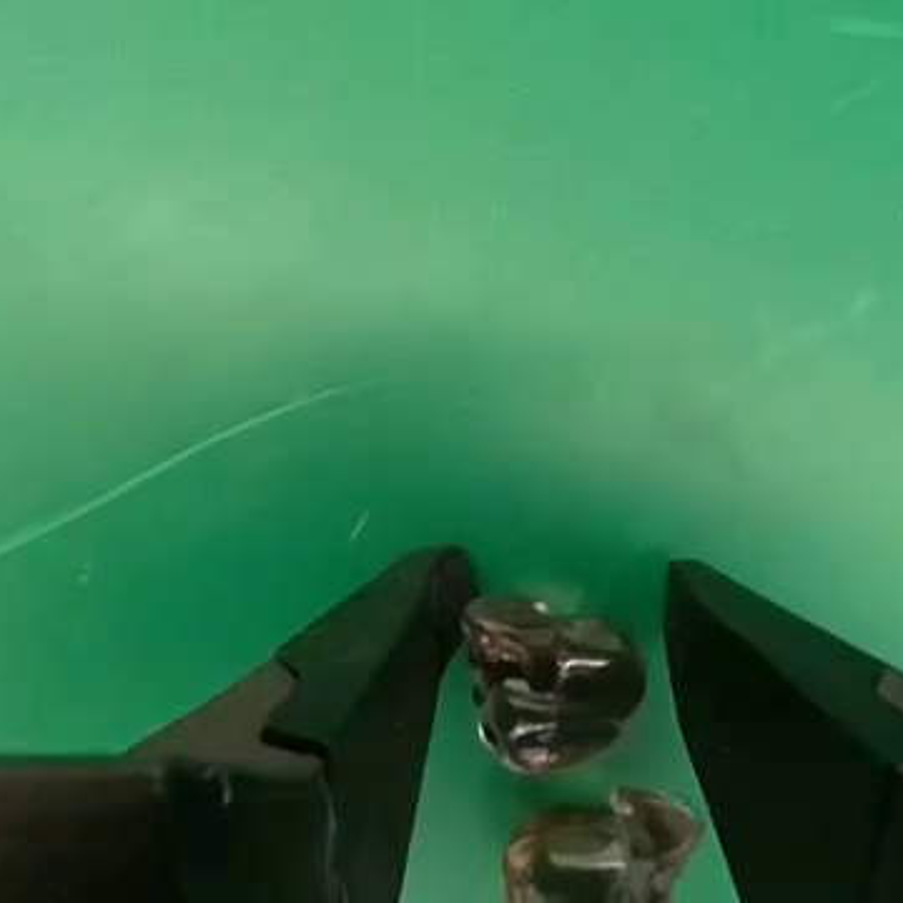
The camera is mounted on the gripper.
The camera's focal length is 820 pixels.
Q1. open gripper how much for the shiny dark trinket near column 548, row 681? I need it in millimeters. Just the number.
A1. 20

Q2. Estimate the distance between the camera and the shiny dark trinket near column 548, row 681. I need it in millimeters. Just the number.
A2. 93

